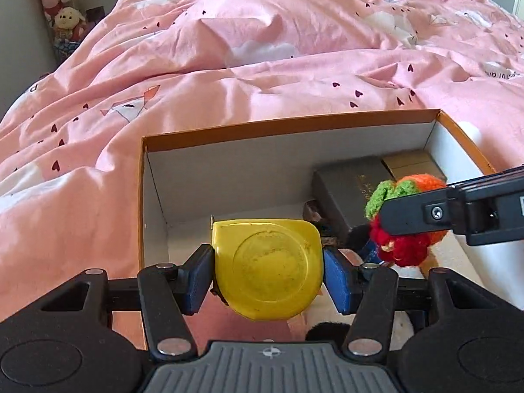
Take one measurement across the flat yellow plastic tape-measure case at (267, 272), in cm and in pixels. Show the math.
True span ≈ 4.4 cm
Edge pixels: (266, 218), (269, 320)
Span in the image = √((269 - 266)² + (320 - 218)²) = 102 px
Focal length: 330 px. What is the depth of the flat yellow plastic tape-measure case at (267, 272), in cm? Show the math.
Distance from the camera = focal length · true span / span in the image = 330 · 4.4 / 102 = 14.2 cm
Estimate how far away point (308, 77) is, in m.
0.536
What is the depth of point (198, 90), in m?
0.450
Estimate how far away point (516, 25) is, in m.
0.881
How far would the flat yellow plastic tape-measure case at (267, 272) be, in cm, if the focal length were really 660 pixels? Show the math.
Distance from the camera = focal length · true span / span in the image = 660 · 4.4 / 102 = 28.5 cm
